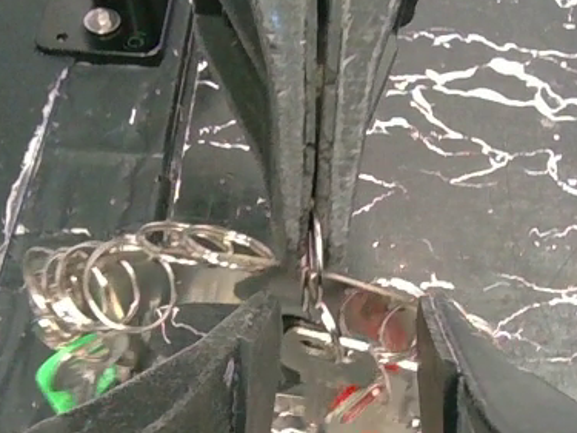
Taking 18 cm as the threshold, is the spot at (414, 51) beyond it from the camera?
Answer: yes
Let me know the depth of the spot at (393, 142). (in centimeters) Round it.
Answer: about 37 cm
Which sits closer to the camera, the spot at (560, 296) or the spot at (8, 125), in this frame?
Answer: the spot at (560, 296)
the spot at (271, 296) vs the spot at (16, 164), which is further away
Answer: the spot at (16, 164)
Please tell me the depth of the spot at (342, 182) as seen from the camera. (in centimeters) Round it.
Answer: about 14 cm
